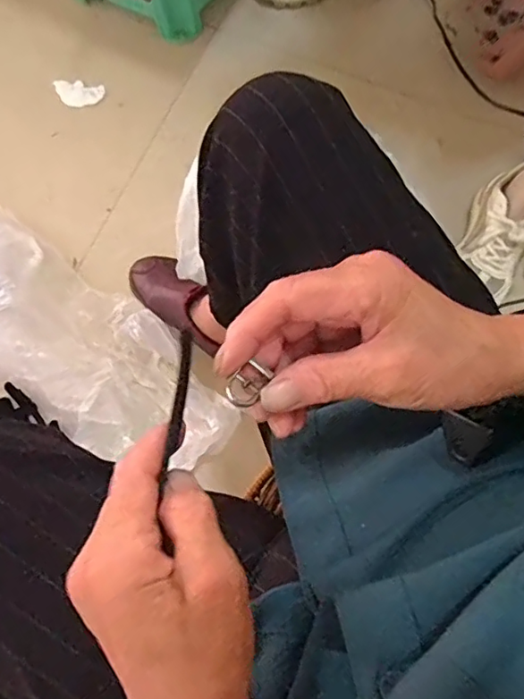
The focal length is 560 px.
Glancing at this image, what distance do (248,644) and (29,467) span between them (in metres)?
0.244

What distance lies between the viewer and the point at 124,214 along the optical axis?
2.961ft

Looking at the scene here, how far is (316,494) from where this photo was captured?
34.5cm

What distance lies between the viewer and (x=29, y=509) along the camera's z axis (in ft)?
1.223

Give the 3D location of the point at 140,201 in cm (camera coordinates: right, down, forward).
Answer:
(-19.6, -23.9, 90.8)

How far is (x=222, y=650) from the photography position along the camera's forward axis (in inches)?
8.18

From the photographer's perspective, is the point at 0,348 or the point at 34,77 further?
the point at 34,77

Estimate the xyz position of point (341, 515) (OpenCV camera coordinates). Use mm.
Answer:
(47, 98, 331)

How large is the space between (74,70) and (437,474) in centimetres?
95.9

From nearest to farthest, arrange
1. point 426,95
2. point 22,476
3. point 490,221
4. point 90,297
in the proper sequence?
1. point 22,476
2. point 490,221
3. point 90,297
4. point 426,95

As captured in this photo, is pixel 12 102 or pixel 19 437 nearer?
pixel 19 437

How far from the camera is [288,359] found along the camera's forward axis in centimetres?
26.3

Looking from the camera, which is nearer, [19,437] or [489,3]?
[19,437]

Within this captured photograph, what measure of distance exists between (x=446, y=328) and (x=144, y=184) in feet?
2.543

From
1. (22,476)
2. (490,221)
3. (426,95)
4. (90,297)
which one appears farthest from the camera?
(426,95)

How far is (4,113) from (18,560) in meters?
0.860

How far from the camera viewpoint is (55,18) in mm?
1003

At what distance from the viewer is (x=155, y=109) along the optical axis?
0.944 metres

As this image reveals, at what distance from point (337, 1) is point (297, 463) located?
3.085ft

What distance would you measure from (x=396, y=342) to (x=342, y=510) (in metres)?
0.140

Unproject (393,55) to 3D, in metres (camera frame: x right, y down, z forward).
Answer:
(0.228, -0.511, 0.976)

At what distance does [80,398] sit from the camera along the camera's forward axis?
76.1 centimetres

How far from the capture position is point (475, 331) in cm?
24.1
